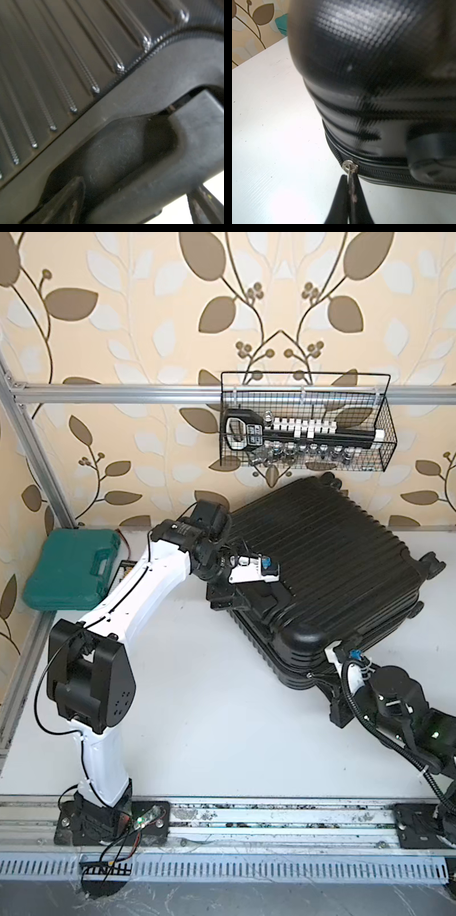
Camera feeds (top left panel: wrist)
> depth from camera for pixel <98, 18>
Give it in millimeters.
About 72 millimeters.
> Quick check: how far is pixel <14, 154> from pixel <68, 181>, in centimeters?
They're about 4.3 centimeters apart.
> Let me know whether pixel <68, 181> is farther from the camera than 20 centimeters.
no
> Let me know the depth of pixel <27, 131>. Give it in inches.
The camera is 3.8 inches from pixel <27, 131>.
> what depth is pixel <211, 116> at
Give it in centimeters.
Estimated at 5.2 centimeters.
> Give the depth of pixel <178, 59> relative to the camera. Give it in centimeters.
Depth: 5.7 centimeters.
